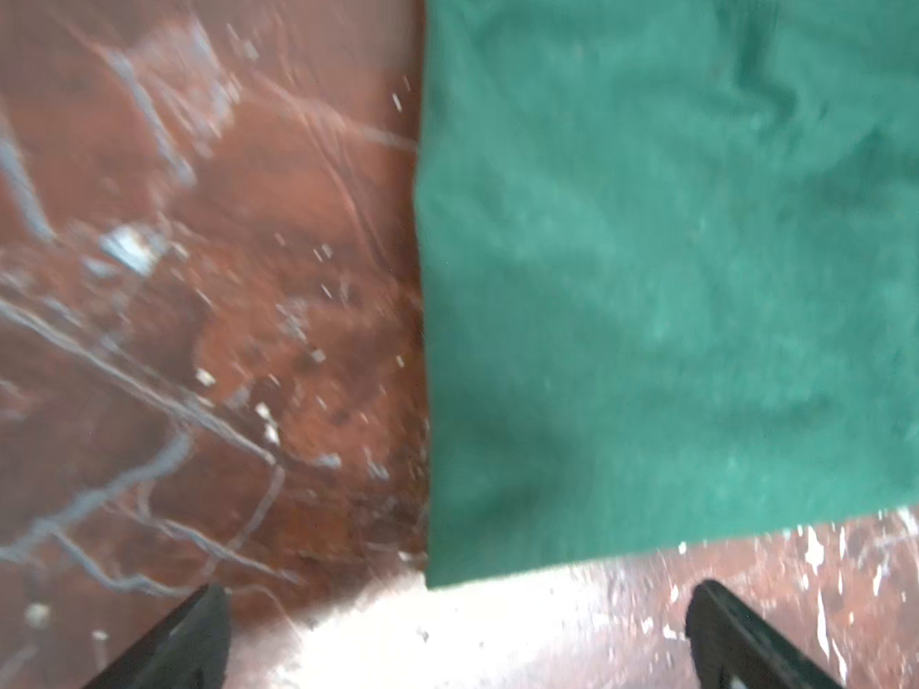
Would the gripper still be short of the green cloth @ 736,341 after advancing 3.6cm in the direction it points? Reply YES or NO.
YES

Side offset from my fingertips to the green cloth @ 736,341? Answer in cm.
right 9.2cm

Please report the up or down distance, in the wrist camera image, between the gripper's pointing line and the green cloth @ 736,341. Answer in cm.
up 2.0cm

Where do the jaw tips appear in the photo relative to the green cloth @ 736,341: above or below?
below

